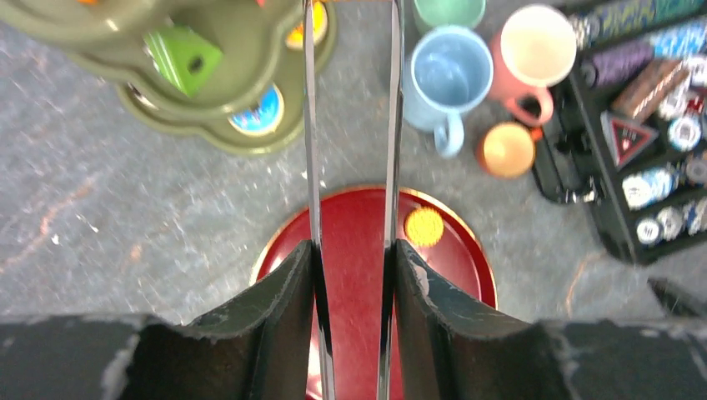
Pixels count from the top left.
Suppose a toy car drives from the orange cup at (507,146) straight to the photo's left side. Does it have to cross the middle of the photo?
yes
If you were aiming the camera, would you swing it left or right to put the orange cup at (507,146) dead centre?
right
